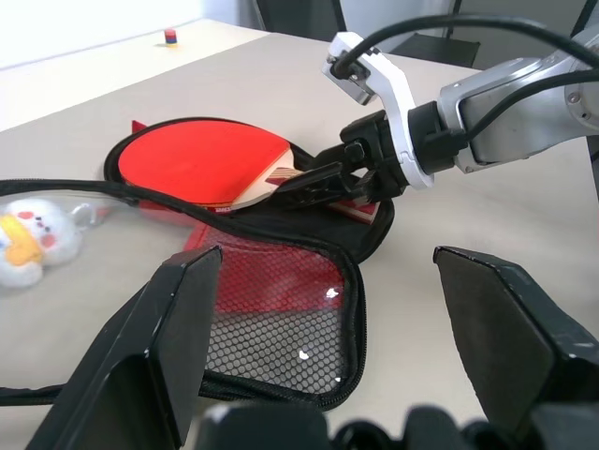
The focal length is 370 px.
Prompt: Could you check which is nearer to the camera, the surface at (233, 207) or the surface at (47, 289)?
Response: the surface at (47, 289)

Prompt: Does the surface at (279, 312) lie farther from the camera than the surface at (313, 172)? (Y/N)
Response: N

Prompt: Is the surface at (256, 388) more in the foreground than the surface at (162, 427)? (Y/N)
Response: N

